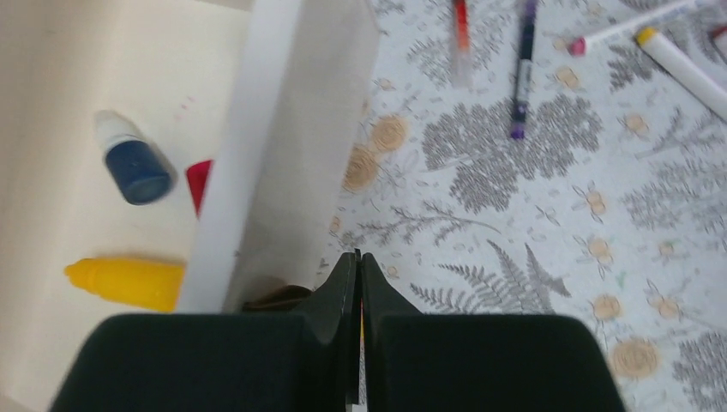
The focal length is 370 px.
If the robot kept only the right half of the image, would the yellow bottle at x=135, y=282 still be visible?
No.
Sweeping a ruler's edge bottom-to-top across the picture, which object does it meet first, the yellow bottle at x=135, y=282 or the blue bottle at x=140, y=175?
The yellow bottle.
